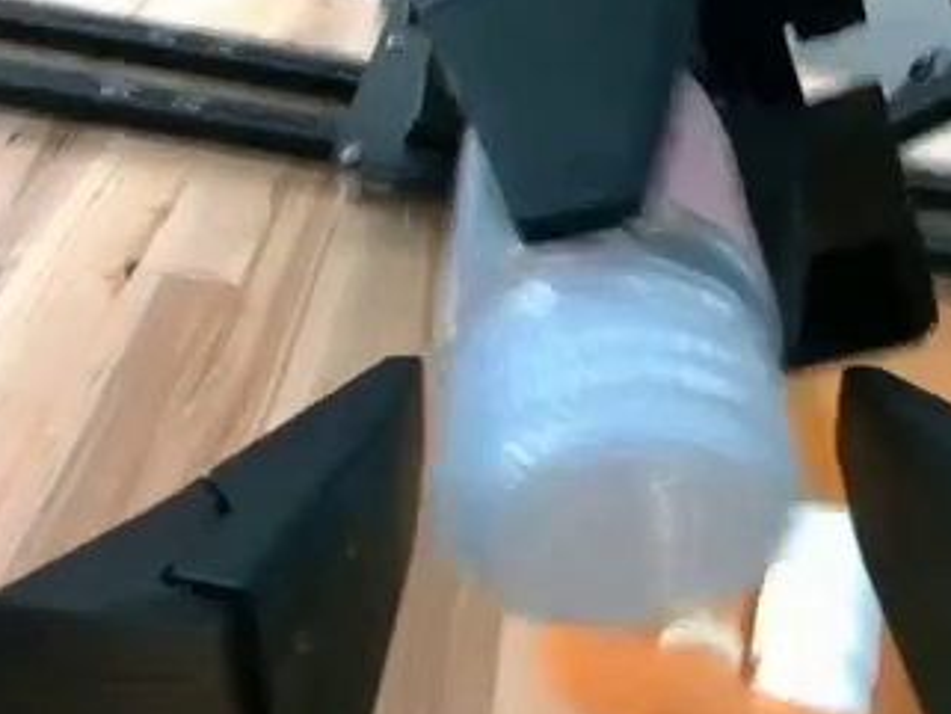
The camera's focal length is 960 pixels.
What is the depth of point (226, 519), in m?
0.069
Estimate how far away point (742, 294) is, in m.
0.100
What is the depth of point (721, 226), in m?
0.104
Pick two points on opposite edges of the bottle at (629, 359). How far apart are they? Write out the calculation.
Real size ≈ 3.5 cm
Edge pixels: (446, 384), (778, 339)
Size in the image = √((778 − 446)² + (384 − 339)²) = 335 px
